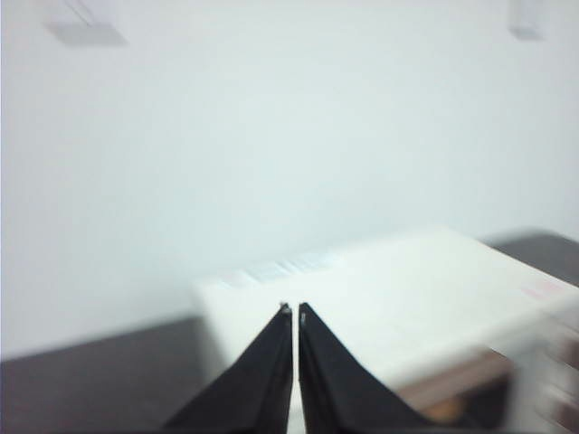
How far off is the point at column 63, row 96 from whoever took this picture (millimeters)?

approx. 575 millimetres

How far is the point at column 510, row 42 from where the picture was taken (millimeters)?

approx. 834 millimetres

How much distance separates the camera from the point at column 376, row 111 (millimeters)?

approx. 764 millimetres

Tell which is farther away: the point at column 311, row 411 or the point at column 443, row 371.

the point at column 443, row 371

I want to know how far the point at column 232, row 356 is from the camera. Give it in millimeters.

approx. 345 millimetres

Estimate the distance between the camera and the point at column 445, row 95. Give it in millimeters.

approx. 810 millimetres

